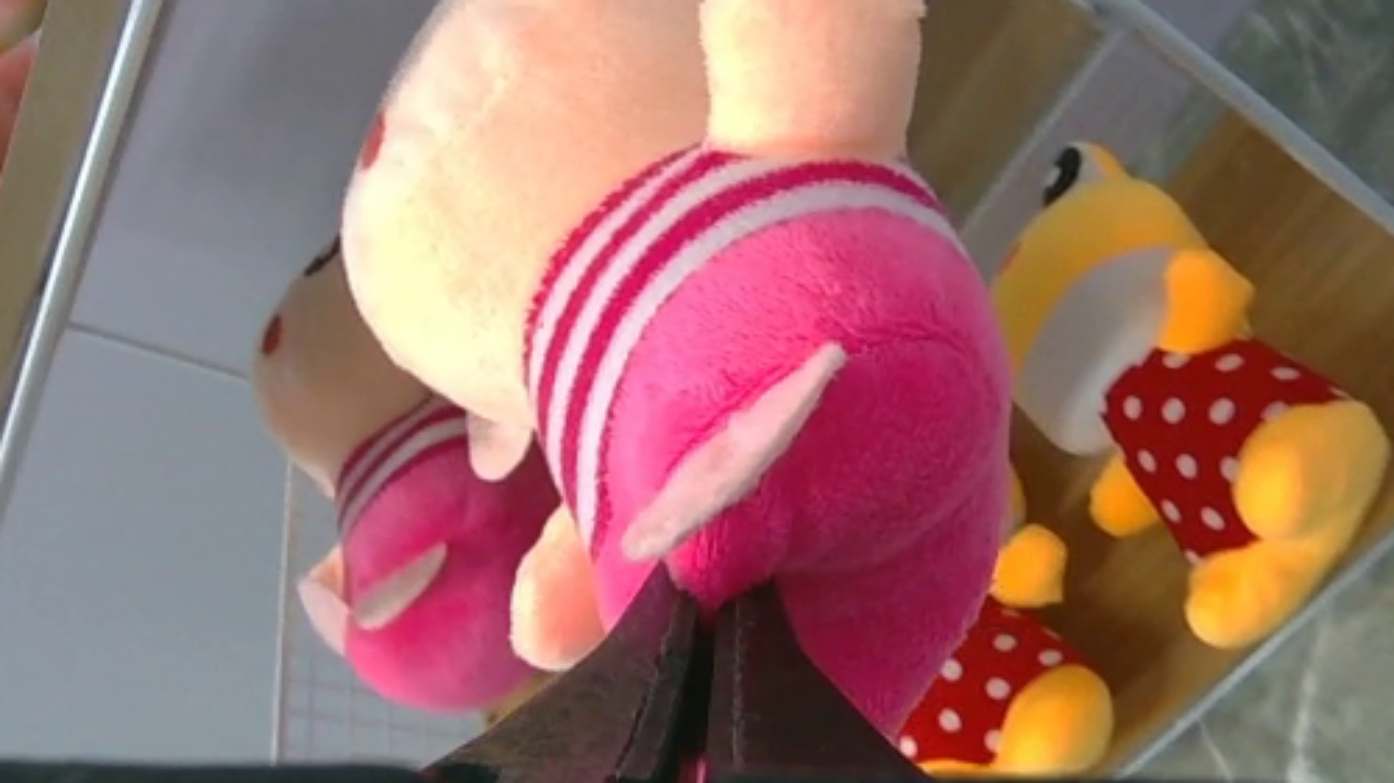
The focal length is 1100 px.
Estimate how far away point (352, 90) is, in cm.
44.5
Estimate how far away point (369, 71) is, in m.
0.44
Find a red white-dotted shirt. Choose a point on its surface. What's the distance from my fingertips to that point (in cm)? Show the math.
Where the fingertips would meet: pixel (715, 582), depth ~ 14.9 cm
Red white-dotted shirt: pixel (1183, 416), depth ~ 37.8 cm
Forward = object depth - fingertip depth = 37.8 - 14.9 = 22.9 cm
Right of the fingertips ~ 15.4 cm
Down from the fingertips ~ -2.9 cm
Distance = sqrt(forward**2 + right**2 + down**2) = sqrt(22.9**2 + 15.4**2 + (-2.9)**2) = 27.7 cm
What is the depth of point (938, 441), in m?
0.13
